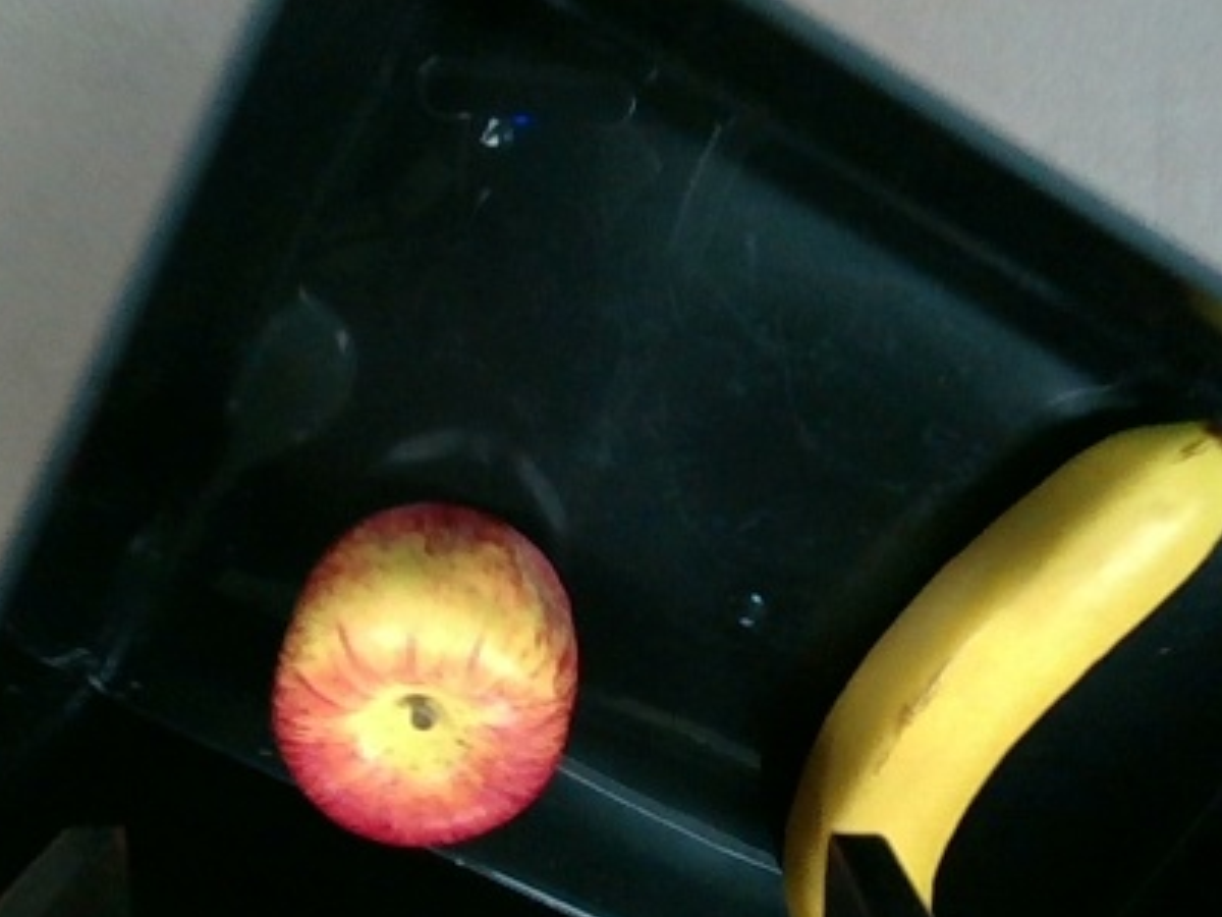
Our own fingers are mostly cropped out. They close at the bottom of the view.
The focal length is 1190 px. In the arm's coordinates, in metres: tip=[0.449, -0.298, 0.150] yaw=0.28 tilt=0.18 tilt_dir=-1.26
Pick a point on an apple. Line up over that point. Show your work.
Apple: at (423, 698)
Spot straight below the gripper: (499, 624)
Gap right in the picture ≈ -0.017 m
Gap up in the picture ≈ -0.015 m
Picture right, in the arm's axes = (cos(yaw), sin(yaw)) = (cos(0.28), sin(0.28)) = (0.961, 0.276)
Picture up, in the arm's axes = (-sin(yaw), cos(yaw)) = (-0.276, 0.961)
Move = gap right × picture right + gap up × picture up = -0.017 × (0.961, 0.276) + (-0.015) × (-0.276, 0.961) = (-0.012, -0.019) m
New position = tip + move = (0.449, -0.298) + (-0.012, -0.019) = (0.437, -0.317) m
Length of the move = √((-0.012)² + (-0.019)²) = 0.022 m
Lined up before the move (within 0.02 m)? 0.022 ≥ 0.02, so no
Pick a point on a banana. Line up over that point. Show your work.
Banana: at (1086, 557)
Spot straight below the gripper: (499, 624)
Gap right in the picture ≈ 0.138 m
Gap up in the picture ≈ 0.003 m
Picture right, in the arm's axes = (cos(yaw), sin(yaw)) = (cos(0.28), sin(0.28)) = (0.961, 0.276)
Picture up, in the arm's axes = (-sin(yaw), cos(yaw)) = (-0.276, 0.961)
Move = gap right × picture right + gap up × picture up = 0.138 × (0.961, 0.276) + 0.003 × (-0.276, 0.961) = (0.132, 0.041) m
New position = tip + move = (0.449, -0.298) + (0.132, 0.041) = (0.581, -0.257) m
Length of the move = √(0.132² + 0.041²) = 0.138 m
Lined up before the move (within 0.02 m)? 0.138 ≥ 0.02, so no
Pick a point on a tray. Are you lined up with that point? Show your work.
Tray: at (551, 236)
Spot straight below the gripper: (499, 624)
Gap right in the picture ≈ 0.013 m
Gap up in the picture ≈ 0.077 m
Picture right, in the arm's axes = (cos(yaw), sin(yaw)) = (cos(0.28), sin(0.28)) = (0.961, 0.276)
Picture up, in the arm's axes = (-sin(yaw), cos(yaw)) = (-0.276, 0.961)
Move = gap right × picture right + gap up × picture up = 0.013 × (0.961, 0.276) + 0.077 × (-0.276, 0.961) = (-0.009, 0.078) m
New position = tip + move = (0.449, -0.298) + (-0.009, 0.078) = (0.440, -0.220) m
Length of the move = √((-0.009)² + 0.078²) = 0.079 m
Lined up (within 0.02 m)? 0.079 ≥ 0.02, so no
